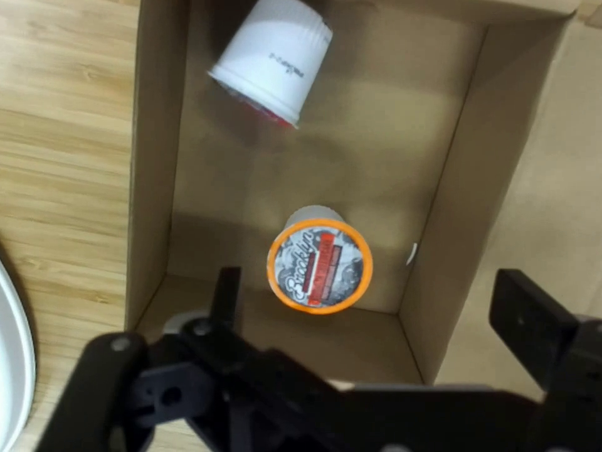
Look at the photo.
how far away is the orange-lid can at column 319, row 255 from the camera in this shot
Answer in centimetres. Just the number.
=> 21.6
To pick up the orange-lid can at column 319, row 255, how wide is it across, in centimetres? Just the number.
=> 5.0
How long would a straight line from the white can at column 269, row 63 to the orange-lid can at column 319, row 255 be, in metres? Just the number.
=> 0.088
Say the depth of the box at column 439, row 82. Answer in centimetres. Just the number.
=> 23.2
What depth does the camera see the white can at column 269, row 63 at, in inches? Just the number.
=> 7.3
